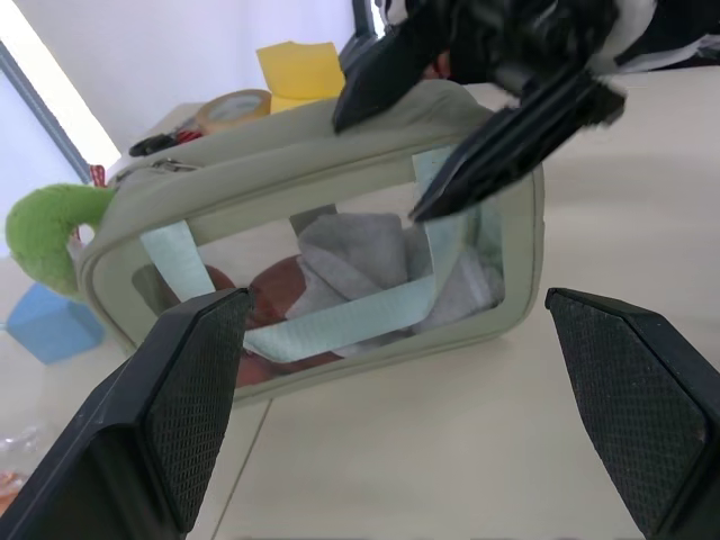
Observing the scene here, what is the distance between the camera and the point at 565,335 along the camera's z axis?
3.69 inches

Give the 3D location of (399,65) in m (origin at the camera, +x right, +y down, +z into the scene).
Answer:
(0.020, -0.105, 0.223)

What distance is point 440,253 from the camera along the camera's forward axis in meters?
0.244

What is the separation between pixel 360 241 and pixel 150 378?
231 mm

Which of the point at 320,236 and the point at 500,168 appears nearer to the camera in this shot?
the point at 500,168

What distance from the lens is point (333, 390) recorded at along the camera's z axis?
0.306 meters

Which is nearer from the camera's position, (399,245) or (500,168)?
(500,168)

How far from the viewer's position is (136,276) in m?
0.235

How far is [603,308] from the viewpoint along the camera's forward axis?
0.081 meters

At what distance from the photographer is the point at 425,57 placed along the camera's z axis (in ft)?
0.737

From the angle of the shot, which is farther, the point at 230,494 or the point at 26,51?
the point at 26,51

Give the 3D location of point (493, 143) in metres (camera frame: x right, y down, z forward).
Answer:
(0.050, -0.048, 0.165)

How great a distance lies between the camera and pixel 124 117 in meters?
0.807

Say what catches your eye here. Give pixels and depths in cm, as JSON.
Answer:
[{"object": "blue block", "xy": [45, 326], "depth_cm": 35.8}]

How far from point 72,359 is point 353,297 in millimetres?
270

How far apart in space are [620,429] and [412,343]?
0.223 meters

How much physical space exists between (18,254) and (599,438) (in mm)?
251

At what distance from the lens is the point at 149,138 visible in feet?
2.046
